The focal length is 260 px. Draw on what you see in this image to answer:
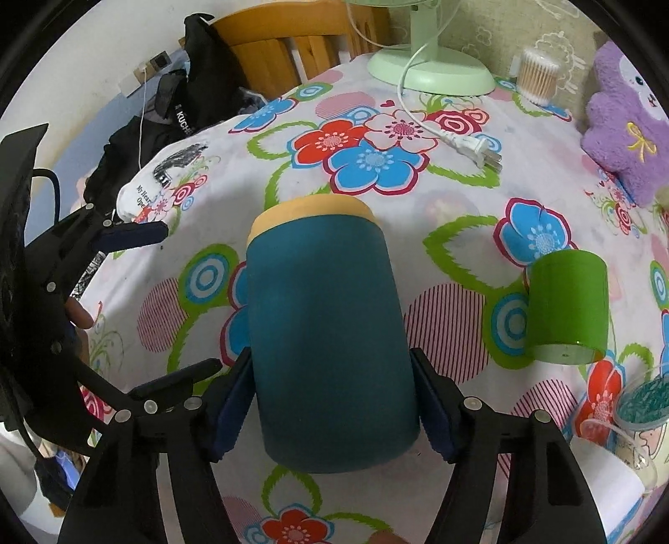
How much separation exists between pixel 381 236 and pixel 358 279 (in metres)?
0.030

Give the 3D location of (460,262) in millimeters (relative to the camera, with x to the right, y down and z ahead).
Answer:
(75, -14, 139)

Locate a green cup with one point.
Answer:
(569, 306)

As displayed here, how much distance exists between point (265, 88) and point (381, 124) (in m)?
0.673

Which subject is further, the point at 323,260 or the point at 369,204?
the point at 369,204

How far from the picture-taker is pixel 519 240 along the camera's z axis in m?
0.136

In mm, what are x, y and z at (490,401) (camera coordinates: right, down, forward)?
(83, 61, 108)

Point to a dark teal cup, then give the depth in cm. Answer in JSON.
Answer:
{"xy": [326, 343], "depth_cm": 8.3}

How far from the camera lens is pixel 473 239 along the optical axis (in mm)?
142

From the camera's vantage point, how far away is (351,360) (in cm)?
8.1

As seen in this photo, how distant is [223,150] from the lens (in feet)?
0.752

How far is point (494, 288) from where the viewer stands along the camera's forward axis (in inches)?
5.07

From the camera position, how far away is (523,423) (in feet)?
0.202

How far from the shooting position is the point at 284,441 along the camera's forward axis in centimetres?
7.7

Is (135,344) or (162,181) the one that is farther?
(162,181)

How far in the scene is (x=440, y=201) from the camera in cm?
15.7

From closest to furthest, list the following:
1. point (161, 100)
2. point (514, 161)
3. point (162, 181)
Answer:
point (514, 161) < point (162, 181) < point (161, 100)

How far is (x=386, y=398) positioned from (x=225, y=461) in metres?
0.116

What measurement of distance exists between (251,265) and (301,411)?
6.3cm
